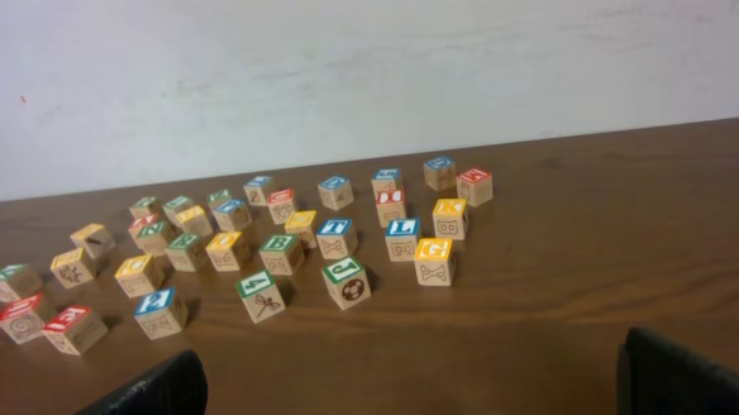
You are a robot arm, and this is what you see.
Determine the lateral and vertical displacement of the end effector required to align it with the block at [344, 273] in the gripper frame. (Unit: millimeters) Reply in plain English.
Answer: Move the gripper 49 mm left and 110 mm down.
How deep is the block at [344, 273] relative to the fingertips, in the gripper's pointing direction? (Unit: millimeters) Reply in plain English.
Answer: Looks like 227 mm.
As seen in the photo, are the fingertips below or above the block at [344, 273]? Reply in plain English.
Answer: In the photo, the fingertips are below the block at [344, 273].
